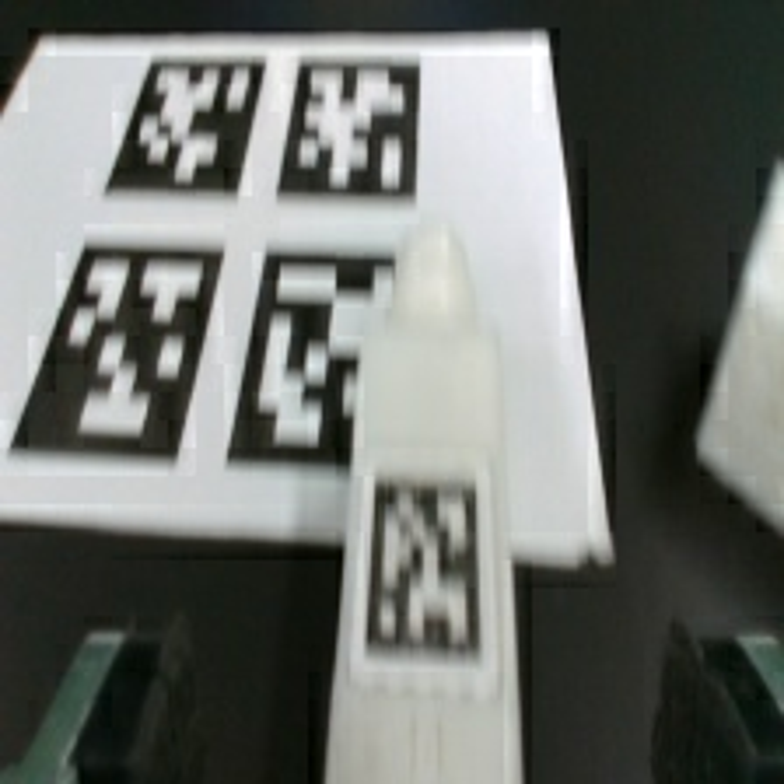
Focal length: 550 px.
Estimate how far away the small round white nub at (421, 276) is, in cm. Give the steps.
Physical span: about 1.8 cm
Edge pixels: (397, 276), (467, 276)
Apparent span = 467 - 397 = 70 px
Distance from the camera = focal length * physical span / apparent span = 550 * 1.8 / 70 = 14.1 cm
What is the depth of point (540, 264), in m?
0.172
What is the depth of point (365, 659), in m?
0.092
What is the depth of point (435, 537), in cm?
10.1
